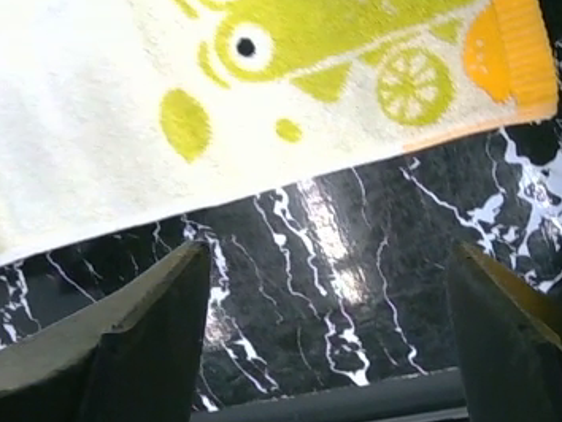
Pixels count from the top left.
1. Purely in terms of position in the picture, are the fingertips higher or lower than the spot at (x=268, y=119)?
lower
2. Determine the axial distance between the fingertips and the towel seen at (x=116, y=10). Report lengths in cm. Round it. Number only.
18
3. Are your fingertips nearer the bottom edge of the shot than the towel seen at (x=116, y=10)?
yes
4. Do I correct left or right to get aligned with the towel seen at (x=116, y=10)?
left
